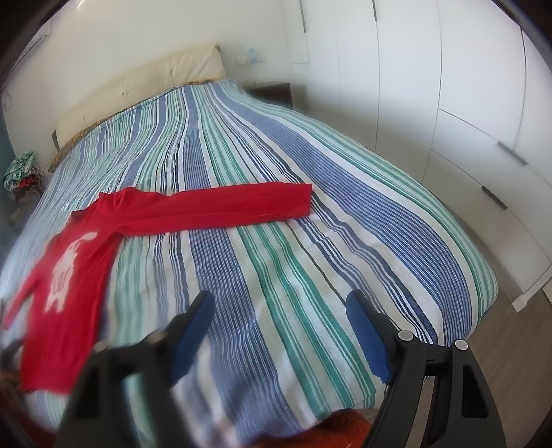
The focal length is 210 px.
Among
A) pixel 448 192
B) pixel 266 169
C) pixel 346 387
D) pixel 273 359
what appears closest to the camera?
pixel 346 387

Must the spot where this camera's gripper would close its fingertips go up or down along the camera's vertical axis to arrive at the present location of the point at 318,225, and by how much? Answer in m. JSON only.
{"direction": "up", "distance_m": 0.050}

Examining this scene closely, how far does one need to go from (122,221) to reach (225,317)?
1.008ft

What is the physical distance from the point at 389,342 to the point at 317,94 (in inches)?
71.00

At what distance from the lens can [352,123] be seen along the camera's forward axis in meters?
1.20

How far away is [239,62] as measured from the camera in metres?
1.38

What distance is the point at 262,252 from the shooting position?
247 millimetres

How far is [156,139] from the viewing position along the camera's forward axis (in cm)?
75.9

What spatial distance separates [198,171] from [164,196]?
96 mm

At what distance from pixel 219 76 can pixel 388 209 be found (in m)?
1.73

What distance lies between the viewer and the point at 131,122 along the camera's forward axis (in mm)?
1054

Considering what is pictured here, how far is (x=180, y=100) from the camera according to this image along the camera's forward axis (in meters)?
1.10

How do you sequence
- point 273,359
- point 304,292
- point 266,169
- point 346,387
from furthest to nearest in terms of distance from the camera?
point 266,169
point 304,292
point 273,359
point 346,387

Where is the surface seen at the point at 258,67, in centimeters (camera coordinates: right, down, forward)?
(-19.6, -154.7, 146.9)

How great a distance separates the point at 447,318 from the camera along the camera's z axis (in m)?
0.14

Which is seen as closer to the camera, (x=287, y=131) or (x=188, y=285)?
(x=188, y=285)

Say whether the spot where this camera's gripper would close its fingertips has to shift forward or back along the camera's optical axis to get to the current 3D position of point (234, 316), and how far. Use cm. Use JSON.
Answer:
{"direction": "forward", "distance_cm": 6.4}

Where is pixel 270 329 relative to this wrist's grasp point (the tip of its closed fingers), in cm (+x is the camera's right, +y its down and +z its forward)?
(-0.9, 4.7, 4.7)

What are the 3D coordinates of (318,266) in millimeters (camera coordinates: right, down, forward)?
(40, 32, 218)

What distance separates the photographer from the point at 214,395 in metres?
0.13

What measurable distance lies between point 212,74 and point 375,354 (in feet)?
6.07

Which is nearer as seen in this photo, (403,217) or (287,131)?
(403,217)

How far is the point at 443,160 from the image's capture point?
0.69 meters

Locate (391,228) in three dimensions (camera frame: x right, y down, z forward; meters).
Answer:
(0.124, -0.008, 0.212)

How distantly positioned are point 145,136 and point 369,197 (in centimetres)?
117.6

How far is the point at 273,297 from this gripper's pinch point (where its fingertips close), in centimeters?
7.7
